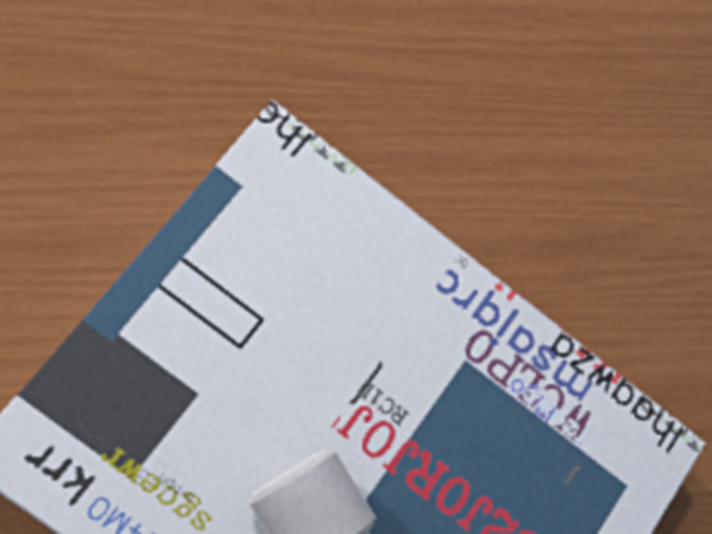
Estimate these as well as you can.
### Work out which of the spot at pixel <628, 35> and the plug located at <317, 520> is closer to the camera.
The plug located at <317, 520> sits closer.

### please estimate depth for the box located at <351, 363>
That's 30.1 cm.

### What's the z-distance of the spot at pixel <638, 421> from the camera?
It's roughly 31.3 cm from the lens.

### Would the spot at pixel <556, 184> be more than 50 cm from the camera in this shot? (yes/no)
no

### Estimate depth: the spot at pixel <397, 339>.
Close to 30.6 cm.

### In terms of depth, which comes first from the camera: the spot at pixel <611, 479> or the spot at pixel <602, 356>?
I'd say the spot at pixel <611, 479>.

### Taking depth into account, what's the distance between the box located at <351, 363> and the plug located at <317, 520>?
About 6.4 cm.

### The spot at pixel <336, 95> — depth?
36.2 cm or so.

